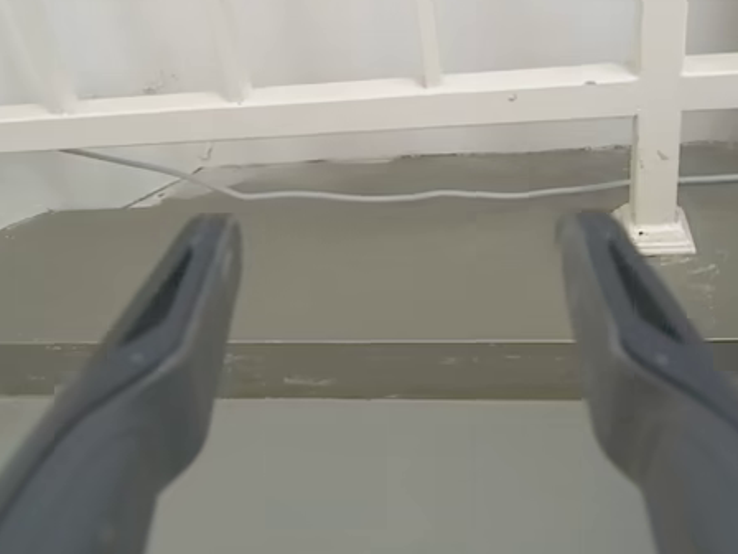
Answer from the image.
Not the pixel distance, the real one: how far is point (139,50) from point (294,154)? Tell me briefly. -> Roughly 23.6 centimetres.
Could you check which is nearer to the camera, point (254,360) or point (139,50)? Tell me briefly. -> point (254,360)
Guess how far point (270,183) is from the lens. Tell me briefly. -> It's 100.2 centimetres away.
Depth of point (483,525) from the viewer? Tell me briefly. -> Around 65.7 centimetres.
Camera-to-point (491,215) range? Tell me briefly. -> Somewhere near 86.4 centimetres.
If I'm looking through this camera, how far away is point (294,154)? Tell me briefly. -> The depth is 103.5 centimetres.
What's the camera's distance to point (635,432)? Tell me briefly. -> Estimated at 8.7 centimetres.
